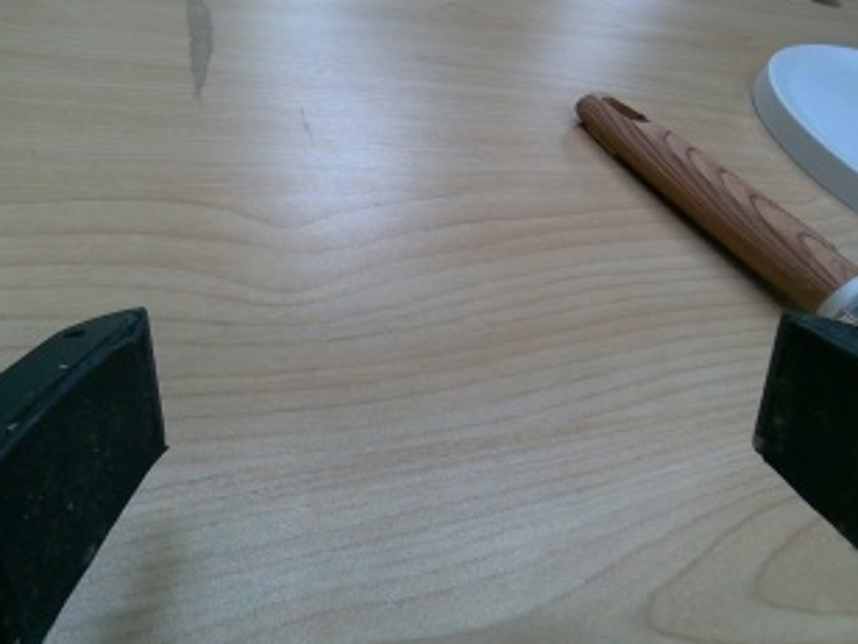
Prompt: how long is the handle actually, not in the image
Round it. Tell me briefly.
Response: Around 12 cm long.

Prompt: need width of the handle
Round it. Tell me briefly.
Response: Best guess: 2 cm.

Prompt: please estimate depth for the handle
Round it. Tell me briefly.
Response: Roughly 18 cm from the viewpoint.

